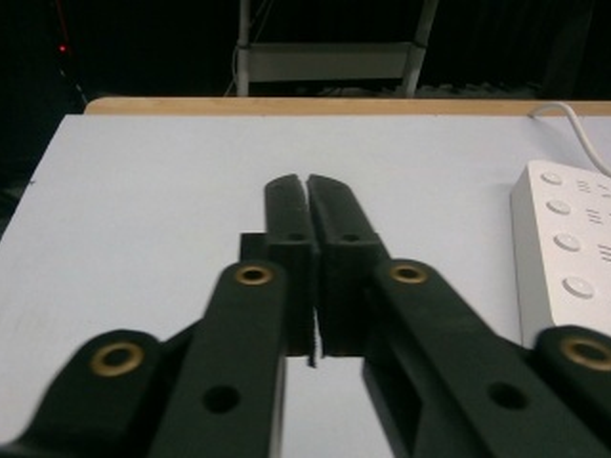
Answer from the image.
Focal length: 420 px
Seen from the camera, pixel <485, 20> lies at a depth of 249.4 centimetres.
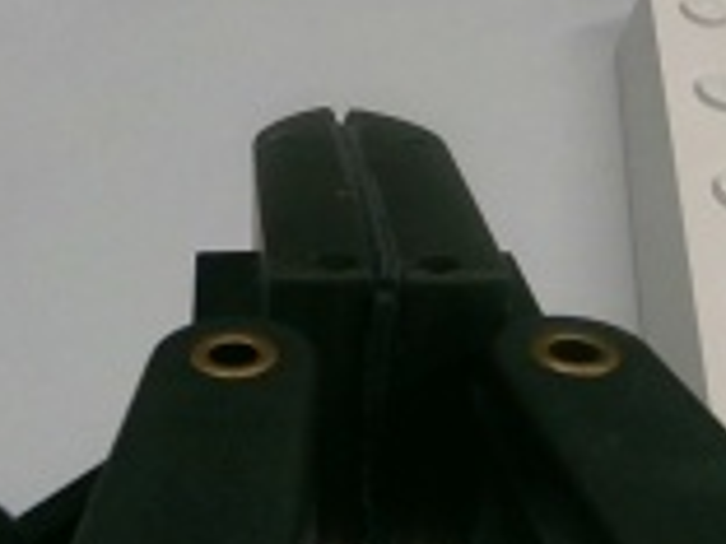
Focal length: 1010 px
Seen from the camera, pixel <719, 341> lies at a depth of 23.8 centimetres.
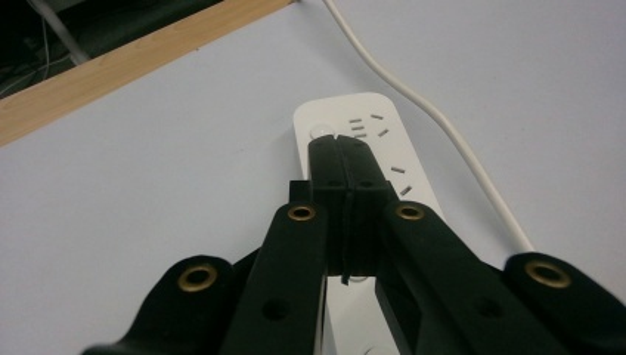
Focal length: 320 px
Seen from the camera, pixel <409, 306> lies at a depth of 7.0 centimetres.
